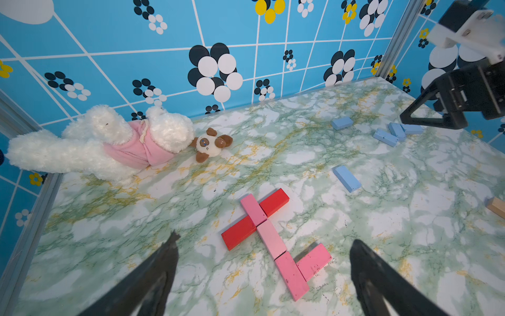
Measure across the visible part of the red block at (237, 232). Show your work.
Real size ≈ 6.1 cm
Opposite edges: (225, 242), (252, 222)
Size in pixels = √((252 − 225)² + (242 − 222)²) = 34 px
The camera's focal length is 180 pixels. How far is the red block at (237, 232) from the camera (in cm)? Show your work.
Depth = focal length × real size ÷ size in pixels = 180 × 6.1 ÷ 34 = 32.3 cm
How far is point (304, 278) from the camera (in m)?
0.293
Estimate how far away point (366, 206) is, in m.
0.389
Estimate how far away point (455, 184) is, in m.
0.432
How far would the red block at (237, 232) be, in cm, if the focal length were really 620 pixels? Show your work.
Depth = focal length × real size ÷ size in pixels = 620 × 6.1 ÷ 34 = 111.2 cm
